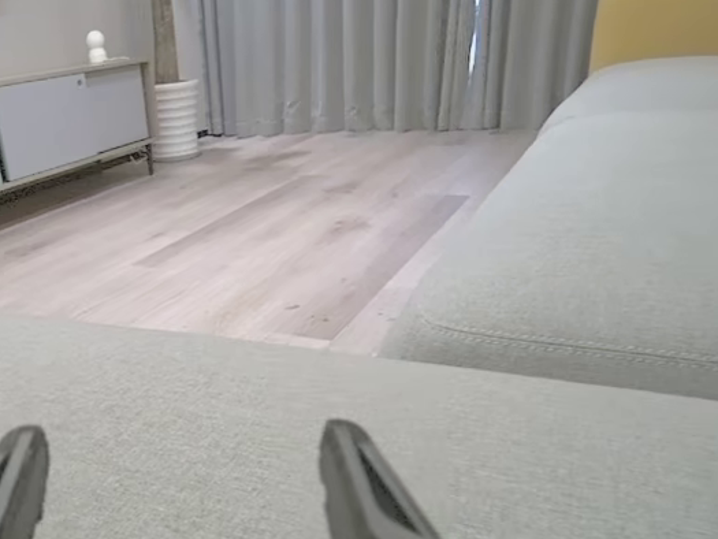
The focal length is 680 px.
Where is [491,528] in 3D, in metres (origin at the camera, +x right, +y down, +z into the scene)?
(0.051, 0.100, 0.270)

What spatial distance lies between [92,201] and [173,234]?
0.74 meters

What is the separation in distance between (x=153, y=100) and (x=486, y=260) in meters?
2.90

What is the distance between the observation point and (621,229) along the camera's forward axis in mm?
728

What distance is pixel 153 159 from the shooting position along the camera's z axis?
11.286ft

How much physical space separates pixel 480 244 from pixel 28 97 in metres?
2.17

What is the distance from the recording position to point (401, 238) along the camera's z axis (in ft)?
6.66

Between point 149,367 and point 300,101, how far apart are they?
12.243 ft

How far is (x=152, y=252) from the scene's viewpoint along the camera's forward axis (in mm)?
2008

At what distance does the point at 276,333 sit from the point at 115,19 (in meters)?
2.58

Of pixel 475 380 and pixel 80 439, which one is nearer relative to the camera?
pixel 80 439

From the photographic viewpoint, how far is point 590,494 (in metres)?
0.30

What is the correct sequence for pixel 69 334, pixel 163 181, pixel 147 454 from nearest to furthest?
pixel 147 454
pixel 69 334
pixel 163 181

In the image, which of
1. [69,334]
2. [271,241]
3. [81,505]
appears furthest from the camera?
[271,241]

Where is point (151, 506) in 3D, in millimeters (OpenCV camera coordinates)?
(-87, 102, 272)

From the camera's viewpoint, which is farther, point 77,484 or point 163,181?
point 163,181

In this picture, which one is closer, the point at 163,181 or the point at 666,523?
the point at 666,523

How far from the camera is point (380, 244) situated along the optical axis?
78.24 inches

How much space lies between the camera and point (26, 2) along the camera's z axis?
279.9cm

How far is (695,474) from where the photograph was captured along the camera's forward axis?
0.32 m

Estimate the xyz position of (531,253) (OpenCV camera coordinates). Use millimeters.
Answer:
(151, -11, 690)

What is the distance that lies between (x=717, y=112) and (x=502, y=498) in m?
1.24

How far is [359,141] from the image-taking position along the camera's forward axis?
3674 mm
